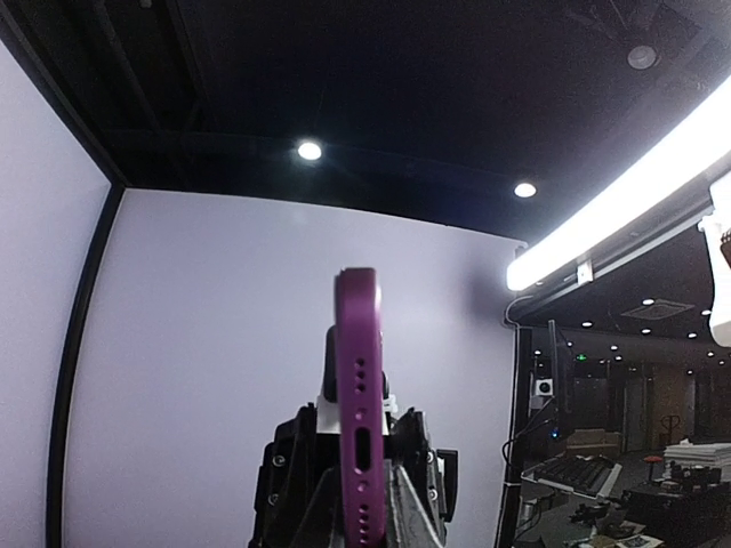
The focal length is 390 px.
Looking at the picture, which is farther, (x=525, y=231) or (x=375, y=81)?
(x=525, y=231)

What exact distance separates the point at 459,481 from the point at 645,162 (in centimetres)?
67.2

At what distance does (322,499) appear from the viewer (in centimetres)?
7.4

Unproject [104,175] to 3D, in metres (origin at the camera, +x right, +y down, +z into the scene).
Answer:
(-0.618, -0.248, 0.806)

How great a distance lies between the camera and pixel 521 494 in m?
0.697

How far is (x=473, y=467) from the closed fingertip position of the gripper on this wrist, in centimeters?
75.8

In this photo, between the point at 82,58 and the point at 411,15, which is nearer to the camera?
the point at 411,15

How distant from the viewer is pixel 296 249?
2.772 feet

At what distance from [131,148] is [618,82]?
3.433 m

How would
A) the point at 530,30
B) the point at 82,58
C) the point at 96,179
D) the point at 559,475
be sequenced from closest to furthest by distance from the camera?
the point at 559,475 < the point at 96,179 < the point at 530,30 < the point at 82,58

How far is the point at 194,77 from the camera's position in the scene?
2249 mm

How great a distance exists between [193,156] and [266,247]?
2517mm

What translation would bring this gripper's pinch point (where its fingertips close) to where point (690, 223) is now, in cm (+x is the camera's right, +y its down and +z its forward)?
(37.2, -11.4, 23.3)

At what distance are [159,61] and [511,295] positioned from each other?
2768mm

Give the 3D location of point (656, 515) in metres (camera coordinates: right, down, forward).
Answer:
(2.494, 1.987, 2.156)

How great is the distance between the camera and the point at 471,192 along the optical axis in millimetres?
2956

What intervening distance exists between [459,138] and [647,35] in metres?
1.432

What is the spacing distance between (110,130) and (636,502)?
17.889ft

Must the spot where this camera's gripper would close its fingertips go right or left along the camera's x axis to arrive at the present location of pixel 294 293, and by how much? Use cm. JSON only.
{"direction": "left", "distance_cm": 13.2}

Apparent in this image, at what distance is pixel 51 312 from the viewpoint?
26.51 inches

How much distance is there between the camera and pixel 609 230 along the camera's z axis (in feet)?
1.444

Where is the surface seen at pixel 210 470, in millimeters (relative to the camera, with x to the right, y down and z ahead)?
(-296, 396, 695)

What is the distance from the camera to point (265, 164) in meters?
3.145

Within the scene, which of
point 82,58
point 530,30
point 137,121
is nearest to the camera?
point 530,30

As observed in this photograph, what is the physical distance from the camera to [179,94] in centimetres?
254.7

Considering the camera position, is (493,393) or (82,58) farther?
(82,58)

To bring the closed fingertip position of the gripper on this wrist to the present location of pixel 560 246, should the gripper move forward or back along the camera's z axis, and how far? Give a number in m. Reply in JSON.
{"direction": "forward", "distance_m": 0.460}
